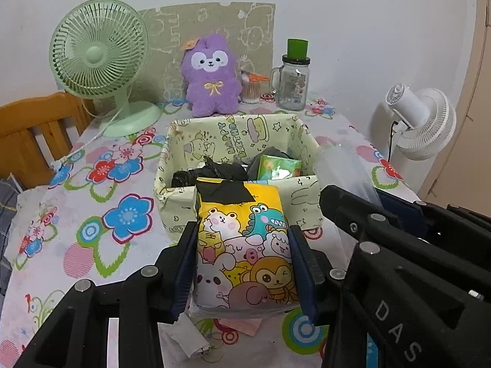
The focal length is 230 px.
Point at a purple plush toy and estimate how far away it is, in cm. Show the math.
Location: (208, 66)
Opposite edges: (186, 81), (235, 71)
Span in pixels = sqrt((235 - 186)^2 + (81 - 71)^2) = 50 px
Physical span: about 12.1 cm
Distance from the camera = focal length * physical span / span in pixels = 230 * 12.1 / 50 = 55.7 cm
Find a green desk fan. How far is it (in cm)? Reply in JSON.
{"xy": [98, 51], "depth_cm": 32.5}
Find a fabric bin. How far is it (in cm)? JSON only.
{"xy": [225, 139], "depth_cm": 34.9}
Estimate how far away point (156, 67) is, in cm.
57.6
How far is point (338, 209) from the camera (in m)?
0.105
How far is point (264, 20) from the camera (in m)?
0.544
